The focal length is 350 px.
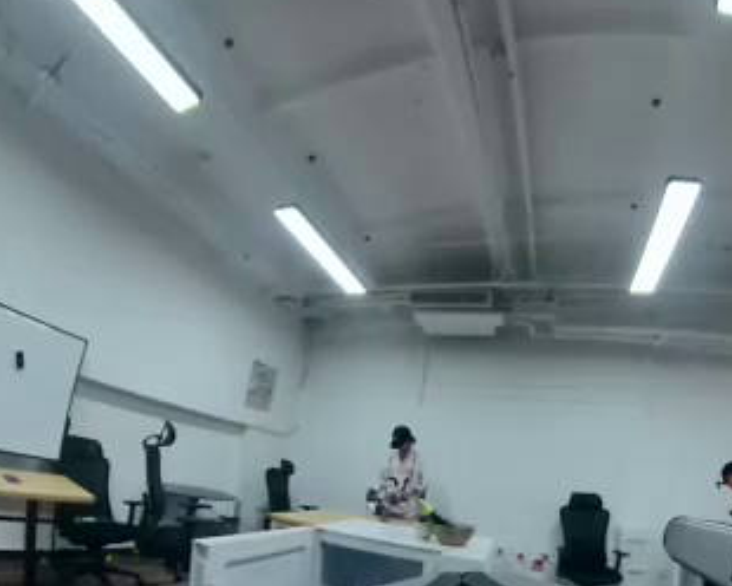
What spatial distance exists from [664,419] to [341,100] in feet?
13.728

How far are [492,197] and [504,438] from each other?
96.85 inches

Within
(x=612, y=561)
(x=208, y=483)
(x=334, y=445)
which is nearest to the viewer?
(x=612, y=561)

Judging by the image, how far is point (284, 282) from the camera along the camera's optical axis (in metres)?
4.349

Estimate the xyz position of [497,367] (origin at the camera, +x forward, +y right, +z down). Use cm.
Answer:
(387.1, 150.0, 81.9)

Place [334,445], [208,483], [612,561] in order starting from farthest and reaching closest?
[334,445], [208,483], [612,561]

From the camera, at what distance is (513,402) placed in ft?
11.722

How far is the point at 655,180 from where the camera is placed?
2.475 metres

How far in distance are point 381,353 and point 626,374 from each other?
9.907 feet

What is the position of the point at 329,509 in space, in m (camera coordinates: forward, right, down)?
(3.868, -0.551, 2.573)

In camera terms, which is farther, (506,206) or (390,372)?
(390,372)

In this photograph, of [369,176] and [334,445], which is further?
[334,445]

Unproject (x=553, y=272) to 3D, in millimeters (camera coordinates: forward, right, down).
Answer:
(3879, 2148, -325)

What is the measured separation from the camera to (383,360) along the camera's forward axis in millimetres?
4577

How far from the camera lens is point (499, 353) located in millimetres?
3954

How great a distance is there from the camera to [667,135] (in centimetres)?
213.0

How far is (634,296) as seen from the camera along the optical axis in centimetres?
354.7

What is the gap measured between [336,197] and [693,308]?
414.8 cm

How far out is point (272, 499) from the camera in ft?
11.601

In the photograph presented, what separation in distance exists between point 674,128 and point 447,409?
3.478 meters

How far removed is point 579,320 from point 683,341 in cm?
119.8

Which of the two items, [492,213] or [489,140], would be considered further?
[492,213]

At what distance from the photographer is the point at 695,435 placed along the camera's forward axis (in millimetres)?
2491
